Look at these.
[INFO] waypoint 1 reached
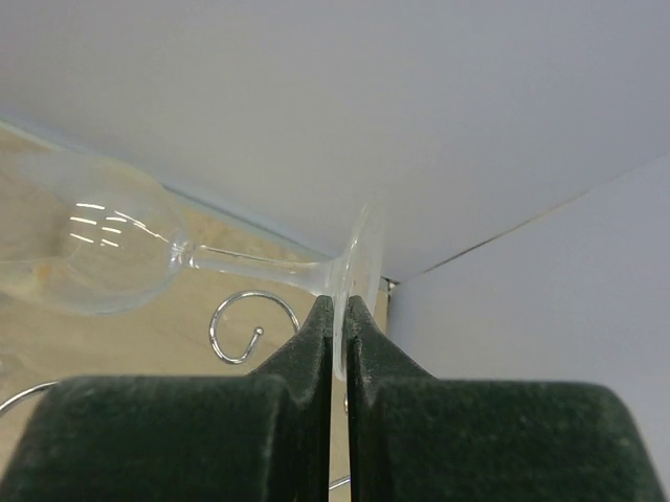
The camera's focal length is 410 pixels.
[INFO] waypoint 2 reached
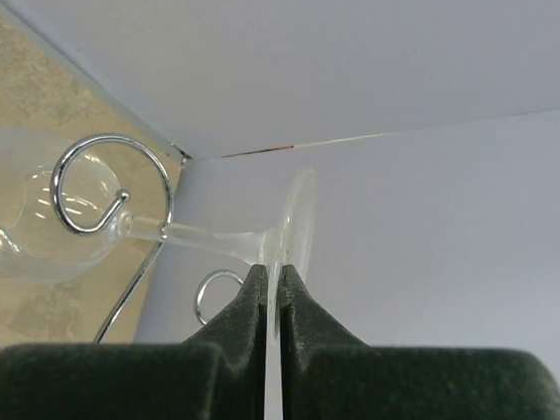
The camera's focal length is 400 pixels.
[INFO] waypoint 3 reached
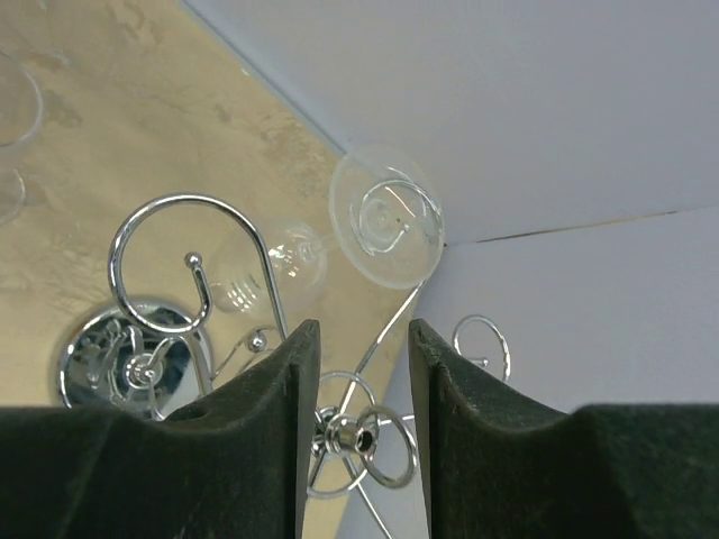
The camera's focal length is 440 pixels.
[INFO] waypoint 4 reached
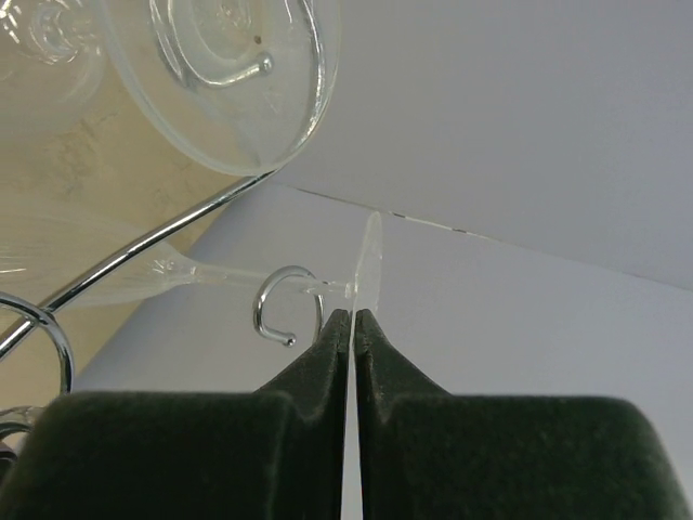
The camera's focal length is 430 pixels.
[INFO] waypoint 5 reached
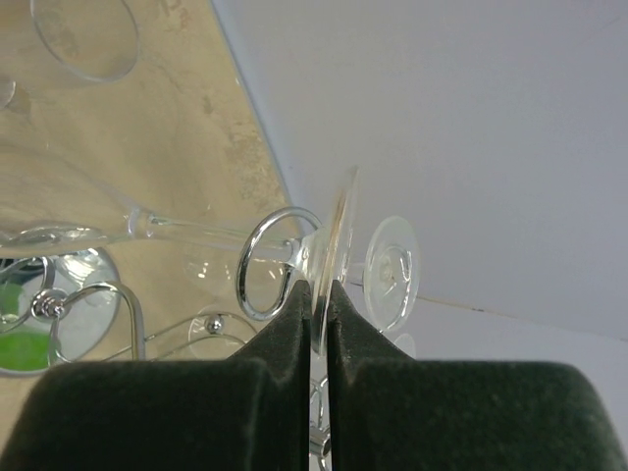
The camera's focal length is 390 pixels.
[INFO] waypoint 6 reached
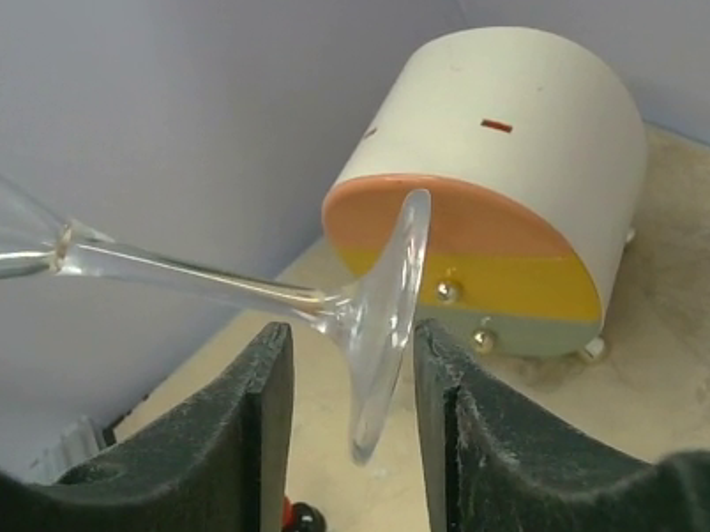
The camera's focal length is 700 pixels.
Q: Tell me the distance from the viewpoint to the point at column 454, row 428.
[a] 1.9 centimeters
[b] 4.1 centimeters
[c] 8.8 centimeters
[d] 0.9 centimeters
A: c
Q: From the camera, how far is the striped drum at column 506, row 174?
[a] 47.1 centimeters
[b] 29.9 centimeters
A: a
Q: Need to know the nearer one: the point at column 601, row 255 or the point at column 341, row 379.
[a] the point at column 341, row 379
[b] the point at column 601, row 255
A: b
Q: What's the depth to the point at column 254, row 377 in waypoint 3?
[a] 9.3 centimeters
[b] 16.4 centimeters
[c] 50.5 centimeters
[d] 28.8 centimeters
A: a
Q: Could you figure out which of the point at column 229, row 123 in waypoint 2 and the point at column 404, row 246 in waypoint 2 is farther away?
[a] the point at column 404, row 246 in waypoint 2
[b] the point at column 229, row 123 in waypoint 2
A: b
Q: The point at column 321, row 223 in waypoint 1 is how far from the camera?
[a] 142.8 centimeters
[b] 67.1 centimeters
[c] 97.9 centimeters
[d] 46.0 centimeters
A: b
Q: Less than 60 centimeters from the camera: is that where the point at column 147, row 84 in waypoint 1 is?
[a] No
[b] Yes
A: b
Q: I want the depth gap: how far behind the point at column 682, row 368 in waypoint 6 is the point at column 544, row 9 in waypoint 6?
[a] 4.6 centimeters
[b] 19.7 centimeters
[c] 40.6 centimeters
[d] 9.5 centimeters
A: b
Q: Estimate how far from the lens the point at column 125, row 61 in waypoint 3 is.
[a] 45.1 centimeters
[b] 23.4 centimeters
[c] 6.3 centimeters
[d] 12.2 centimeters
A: a
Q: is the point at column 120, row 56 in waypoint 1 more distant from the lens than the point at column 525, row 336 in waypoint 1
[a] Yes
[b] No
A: b
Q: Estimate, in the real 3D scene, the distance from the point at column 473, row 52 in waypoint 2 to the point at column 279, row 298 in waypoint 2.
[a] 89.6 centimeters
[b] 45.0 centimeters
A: b
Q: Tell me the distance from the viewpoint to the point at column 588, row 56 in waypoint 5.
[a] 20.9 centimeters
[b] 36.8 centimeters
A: b
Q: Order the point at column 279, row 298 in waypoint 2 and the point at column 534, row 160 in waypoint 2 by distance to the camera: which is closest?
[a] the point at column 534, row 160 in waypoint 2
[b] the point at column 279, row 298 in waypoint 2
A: b
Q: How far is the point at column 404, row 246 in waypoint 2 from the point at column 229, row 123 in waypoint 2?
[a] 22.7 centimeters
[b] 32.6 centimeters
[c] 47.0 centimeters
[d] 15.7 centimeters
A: b
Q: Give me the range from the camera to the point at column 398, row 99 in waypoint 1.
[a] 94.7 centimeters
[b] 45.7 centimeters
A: b
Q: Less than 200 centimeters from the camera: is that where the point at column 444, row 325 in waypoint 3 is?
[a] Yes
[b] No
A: a
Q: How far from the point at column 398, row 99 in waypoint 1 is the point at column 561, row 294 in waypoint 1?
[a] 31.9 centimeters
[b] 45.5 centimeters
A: a
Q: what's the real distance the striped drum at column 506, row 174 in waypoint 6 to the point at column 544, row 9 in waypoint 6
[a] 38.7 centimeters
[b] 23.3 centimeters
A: a
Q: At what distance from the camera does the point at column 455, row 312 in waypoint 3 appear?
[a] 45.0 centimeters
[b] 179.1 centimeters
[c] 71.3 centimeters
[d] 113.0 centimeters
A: c
